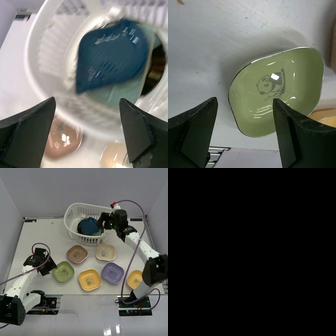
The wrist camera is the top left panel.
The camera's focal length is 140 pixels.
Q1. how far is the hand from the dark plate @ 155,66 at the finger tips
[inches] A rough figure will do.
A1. 9 inches.

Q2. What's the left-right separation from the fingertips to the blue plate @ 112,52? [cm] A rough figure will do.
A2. Right: 5 centimeters.

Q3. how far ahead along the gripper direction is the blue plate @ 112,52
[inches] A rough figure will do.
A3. 7 inches.

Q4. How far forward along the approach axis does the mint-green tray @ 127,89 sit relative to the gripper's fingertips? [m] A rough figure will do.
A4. 0.10 meters.

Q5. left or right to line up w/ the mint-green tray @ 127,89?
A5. Right.

